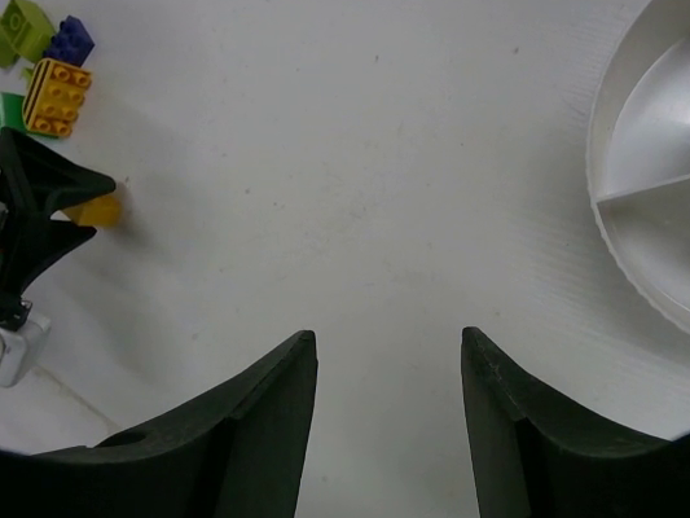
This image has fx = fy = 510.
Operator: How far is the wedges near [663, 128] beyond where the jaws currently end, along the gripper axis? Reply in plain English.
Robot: That'd be 12.5 centimetres.
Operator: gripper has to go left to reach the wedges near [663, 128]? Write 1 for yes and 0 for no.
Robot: 0
